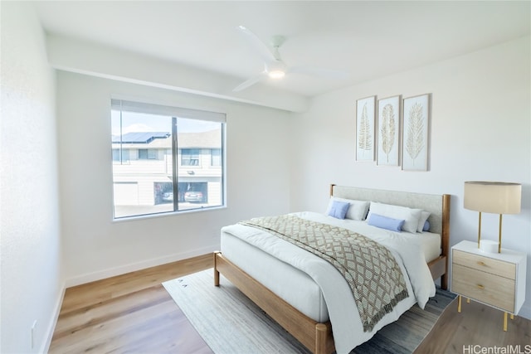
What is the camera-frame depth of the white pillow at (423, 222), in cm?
294.5
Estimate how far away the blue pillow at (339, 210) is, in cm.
352.3
